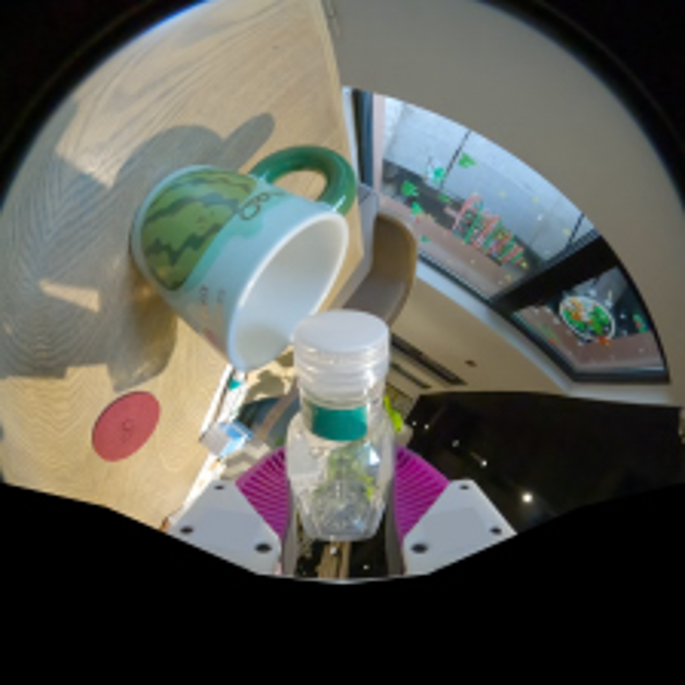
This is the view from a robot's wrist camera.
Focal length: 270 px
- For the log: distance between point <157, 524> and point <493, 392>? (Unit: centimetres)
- 376.4 centimetres
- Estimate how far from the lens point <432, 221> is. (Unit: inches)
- 48.4 inches
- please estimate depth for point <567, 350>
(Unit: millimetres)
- 1330 millimetres
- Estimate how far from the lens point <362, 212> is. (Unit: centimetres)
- 94.3 centimetres
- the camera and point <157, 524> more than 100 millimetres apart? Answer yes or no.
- Yes
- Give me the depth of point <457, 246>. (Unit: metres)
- 1.291 metres
